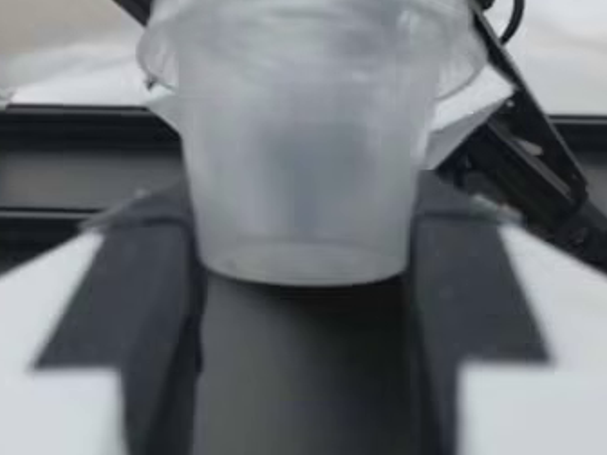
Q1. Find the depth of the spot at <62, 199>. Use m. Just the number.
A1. 0.728

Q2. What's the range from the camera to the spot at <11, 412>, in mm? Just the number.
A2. 69

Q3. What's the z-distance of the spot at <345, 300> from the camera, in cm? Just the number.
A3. 60.1

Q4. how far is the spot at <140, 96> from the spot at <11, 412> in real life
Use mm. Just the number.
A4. 818

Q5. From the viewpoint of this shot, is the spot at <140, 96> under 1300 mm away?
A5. Yes

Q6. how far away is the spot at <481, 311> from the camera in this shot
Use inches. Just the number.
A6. 3.2

